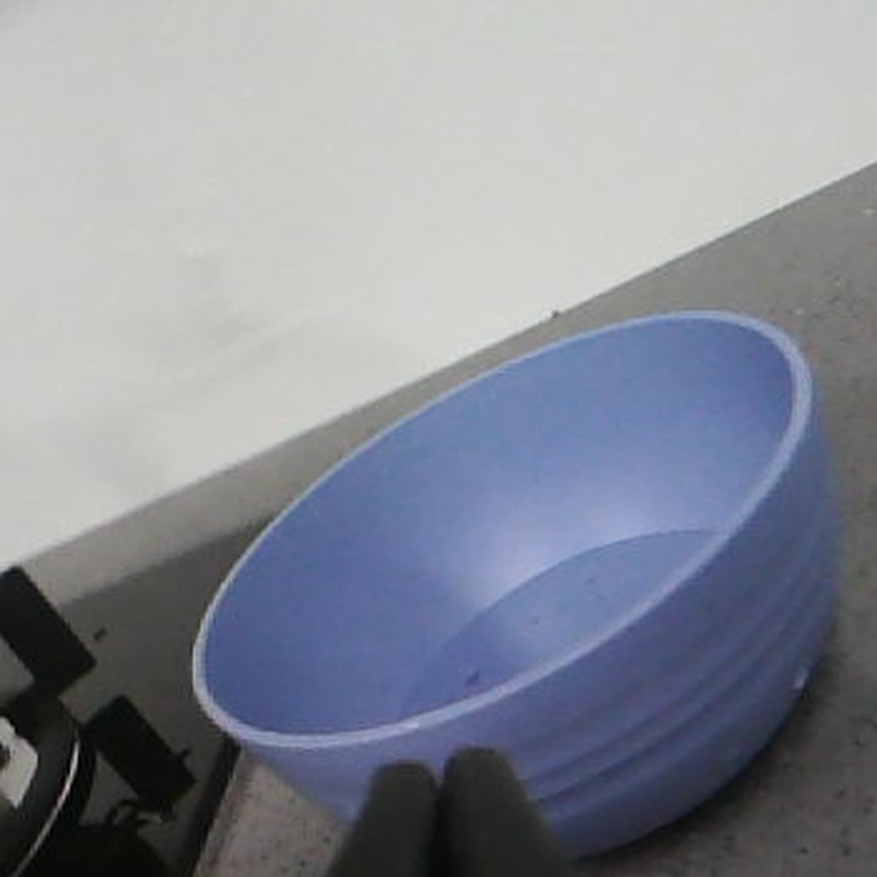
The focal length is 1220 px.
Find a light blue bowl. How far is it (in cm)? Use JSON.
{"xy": [575, 570], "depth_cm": 33.7}
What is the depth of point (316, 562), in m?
0.326
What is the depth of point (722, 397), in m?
0.291
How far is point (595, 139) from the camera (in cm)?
54.0
